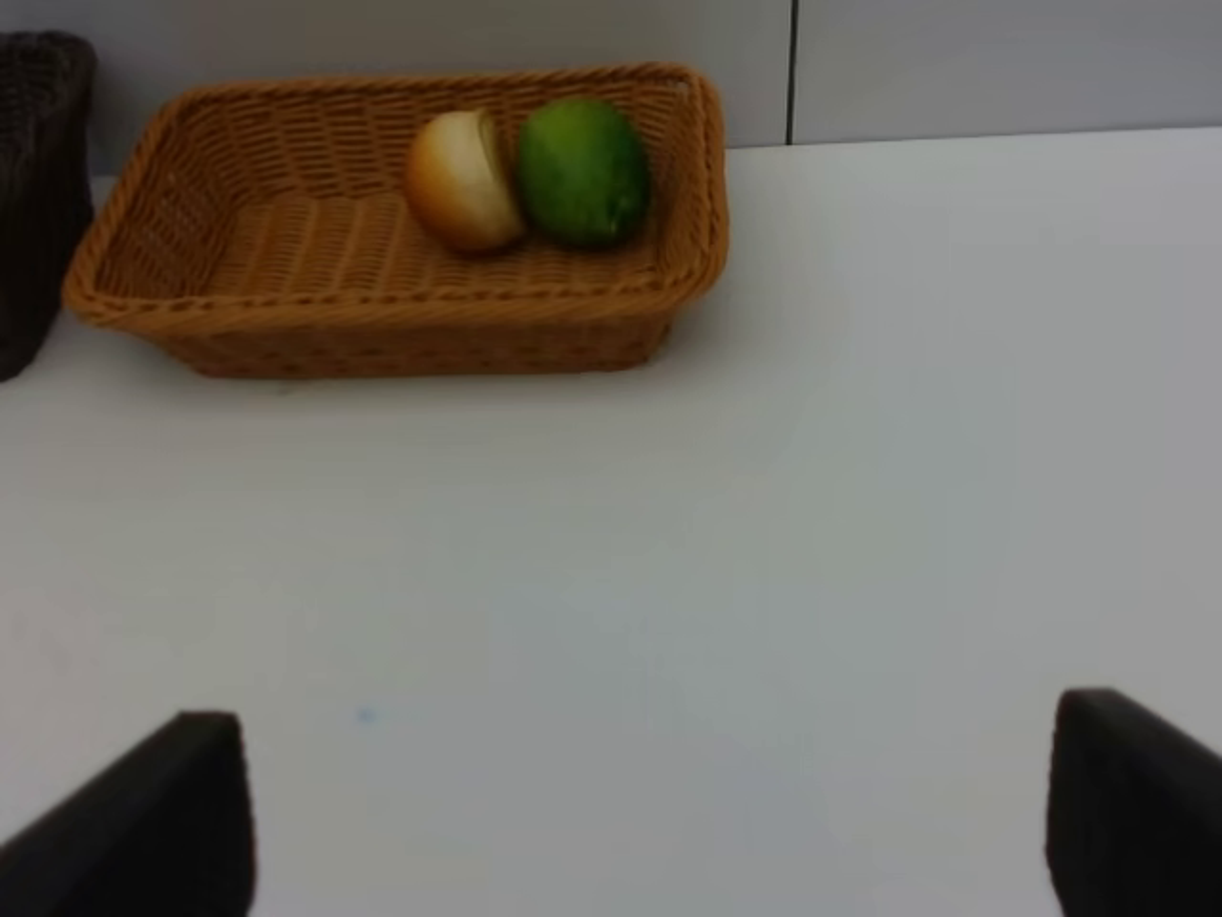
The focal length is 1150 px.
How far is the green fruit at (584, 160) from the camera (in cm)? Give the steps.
Actual size ≈ 6.7 cm
Edges: (584, 100), (584, 245)
Apparent size = 245 − 100 = 145 px
Distance = focal length × actual size / apparent size = 1150 × 6.7 / 145 = 53.1 cm
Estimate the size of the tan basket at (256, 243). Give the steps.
Actual size ≈ 27.7 cm
Edges: (84, 240), (727, 213)
Apparent size = √((727 − 84)² + (240 − 213)²) = 644 px
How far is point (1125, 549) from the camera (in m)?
0.424
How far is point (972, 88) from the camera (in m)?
0.602
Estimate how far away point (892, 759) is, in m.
0.374
